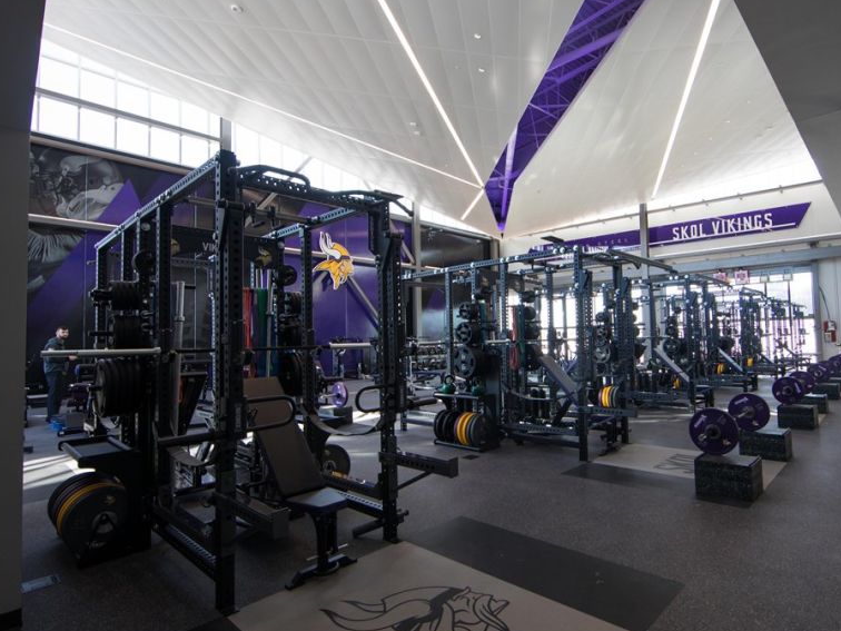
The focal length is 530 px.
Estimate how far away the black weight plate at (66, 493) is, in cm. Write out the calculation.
Edge pixels: (95, 472), (50, 520)
Actual span ≈ 37.1 cm
Span in the image = √((95 − 50)² + (520 − 472)²) = 66 px
Depth = focal length × actual span ÷ span in the image = 530 × 37.1 ÷ 66 = 297.9 cm
